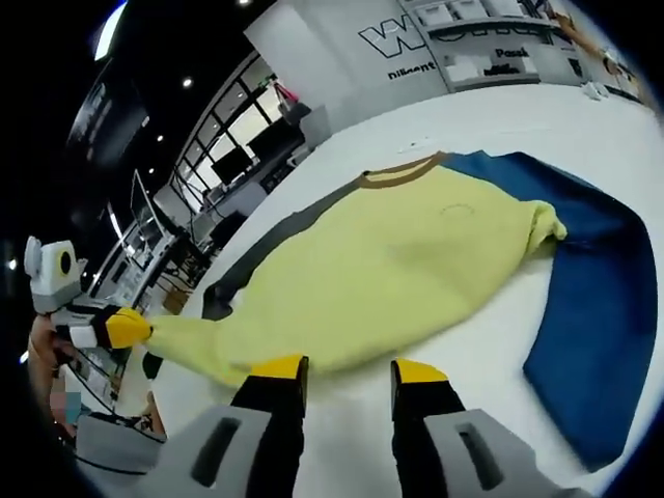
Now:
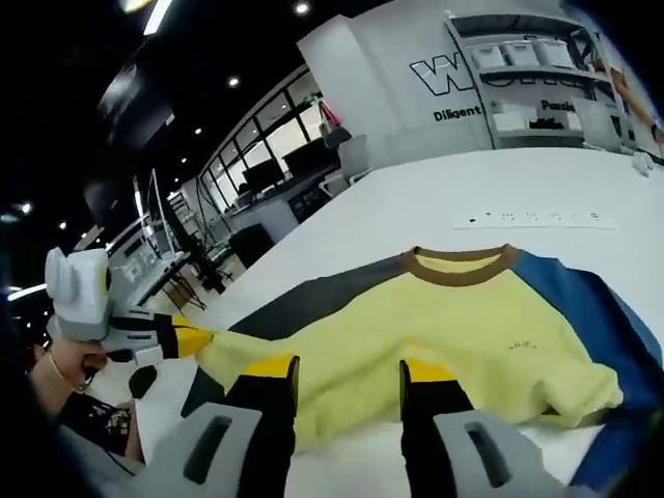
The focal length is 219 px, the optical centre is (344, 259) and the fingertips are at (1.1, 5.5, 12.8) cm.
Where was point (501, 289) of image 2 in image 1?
[434, 179]
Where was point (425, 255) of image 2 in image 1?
[373, 174]
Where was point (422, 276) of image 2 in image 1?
[370, 187]
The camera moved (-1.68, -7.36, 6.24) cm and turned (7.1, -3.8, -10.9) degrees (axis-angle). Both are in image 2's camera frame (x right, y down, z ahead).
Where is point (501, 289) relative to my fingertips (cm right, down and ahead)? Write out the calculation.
Same point in image 1: (434, 179)
Lens distortion: too large to triangulate
Depth ≈ 17.0 cm
Right of the camera ≈ 15.1 cm
Down from the camera ≈ 2.9 cm
Offset = (right, down, depth) − fingertips = (15.1, 2.9, 17.0) − (1.1, 5.5, 12.8) = (14.0, -2.6, 4.2) cm
Between the fingers? no
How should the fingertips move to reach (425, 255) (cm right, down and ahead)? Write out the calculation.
Same point in image 1: (373, 174)
Lens distortion: too large to triangulate
Depth ≈ 26.8 cm
Right of the camera ≈ 10.4 cm
Down from the camera ≈ -0.5 cm
Offset = (right, down, depth) − fingertips = (10.4, -0.5, 26.8) − (1.1, 5.5, 12.8) = (9.3, -6.0, 14.0) cm
Between the fingers? no
